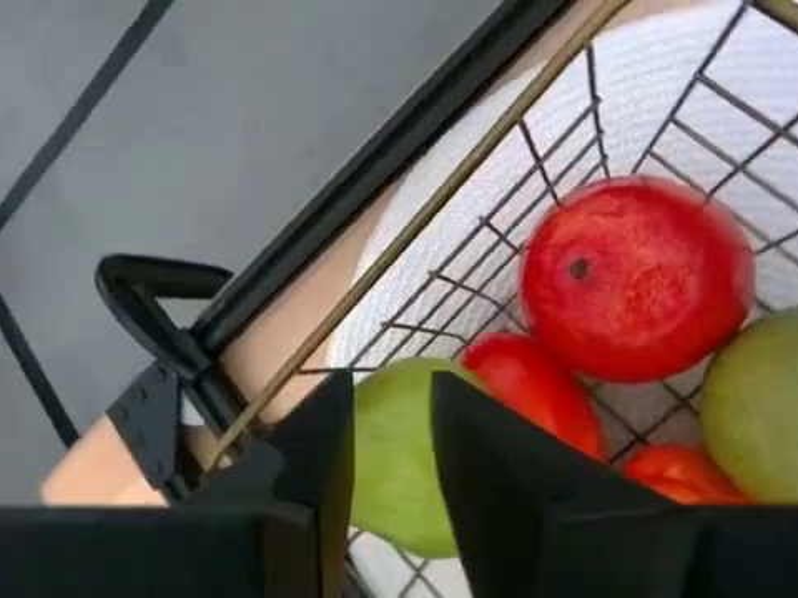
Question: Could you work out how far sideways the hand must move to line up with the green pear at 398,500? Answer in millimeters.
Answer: right: 6

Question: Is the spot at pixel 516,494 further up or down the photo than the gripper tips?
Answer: down

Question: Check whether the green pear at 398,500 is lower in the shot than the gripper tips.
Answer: yes

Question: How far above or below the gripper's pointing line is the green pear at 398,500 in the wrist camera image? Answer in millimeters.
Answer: down: 62

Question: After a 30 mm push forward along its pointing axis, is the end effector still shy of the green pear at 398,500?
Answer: yes

